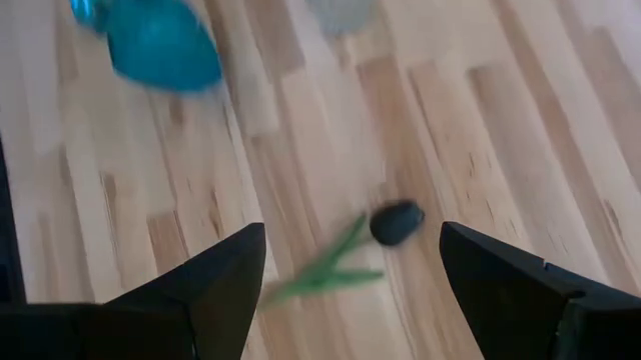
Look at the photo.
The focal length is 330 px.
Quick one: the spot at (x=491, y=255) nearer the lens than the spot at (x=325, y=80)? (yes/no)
yes
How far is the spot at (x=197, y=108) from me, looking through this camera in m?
The depth is 0.354m.
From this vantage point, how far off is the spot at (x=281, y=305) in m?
The depth is 0.316m.
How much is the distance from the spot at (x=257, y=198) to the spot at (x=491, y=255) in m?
About 0.274m, straight-line.
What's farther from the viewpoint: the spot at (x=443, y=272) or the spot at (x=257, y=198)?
It would be the spot at (x=257, y=198).
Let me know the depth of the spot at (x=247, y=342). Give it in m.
0.320m from the camera.
